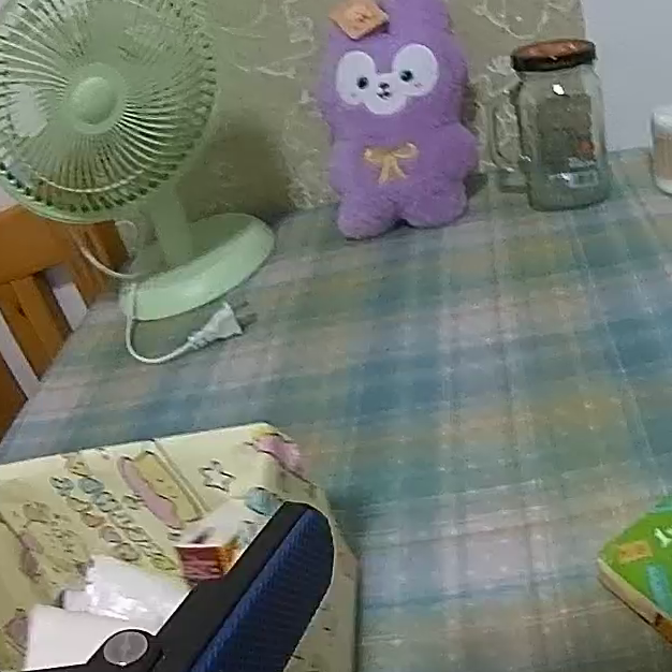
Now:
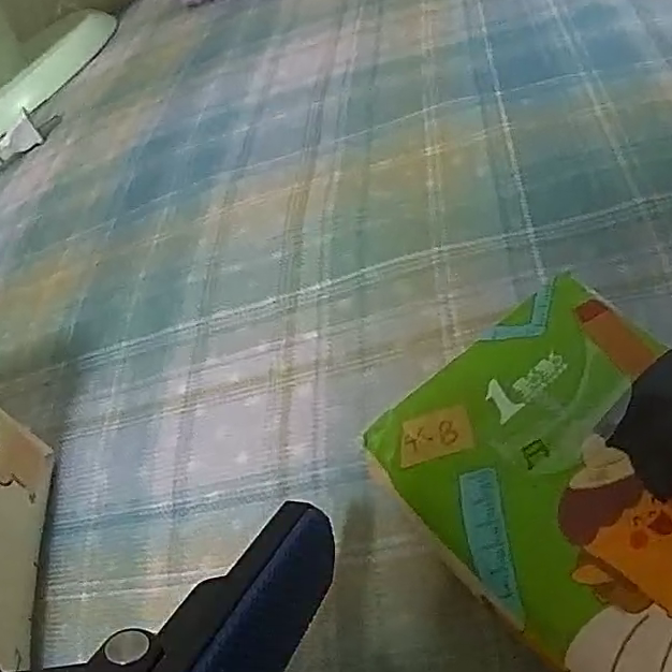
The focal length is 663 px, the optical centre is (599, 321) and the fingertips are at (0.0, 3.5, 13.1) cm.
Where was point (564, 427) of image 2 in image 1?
out of view
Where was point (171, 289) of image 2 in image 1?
[429, 473]
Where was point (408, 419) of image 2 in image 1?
[621, 544]
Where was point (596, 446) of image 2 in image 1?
out of view
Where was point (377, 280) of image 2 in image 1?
[571, 481]
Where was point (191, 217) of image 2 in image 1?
[428, 428]
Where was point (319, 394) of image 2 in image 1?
[547, 538]
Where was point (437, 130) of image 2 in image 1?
[588, 392]
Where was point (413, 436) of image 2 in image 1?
[624, 551]
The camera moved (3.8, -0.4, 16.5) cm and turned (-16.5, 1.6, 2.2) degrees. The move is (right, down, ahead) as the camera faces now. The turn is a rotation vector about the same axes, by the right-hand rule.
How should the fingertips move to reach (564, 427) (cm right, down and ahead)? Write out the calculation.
Match in image 1: out of view, so can't triangulate
Estimated depth ≈ 11.1 cm
Right of the camera = (x - centre x) × depth / focal length = (564 - 599) × 11.1 / 663 = -0.6 cm
Down from the camera = (y - centre y) × depth / focal length = (427 - 321) × 11.1 / 663 = 1.8 cm
Offset = (right, down, depth) - fingertips = (-0.6, 1.8, 11.1) - (0.0, 3.5, 13.1) = (-0.6, -1.7, -2.0) cm
Between the fingers? no
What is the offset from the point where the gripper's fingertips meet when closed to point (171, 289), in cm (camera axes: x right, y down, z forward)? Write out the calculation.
Match in image 1: (429, 473)
Lens distortion: too large to triangulate
Estimated depth ≈ 18.1 cm
Right of the camera ≈ -13.8 cm
Down from the camera ≈ -1.0 cm
Offset = (right, down, depth) - fingertips = (-13.8, -1.0, 18.1) - (0.0, 3.5, 13.1) = (-13.8, -4.5, 5.0) cm
Between the fingers? no
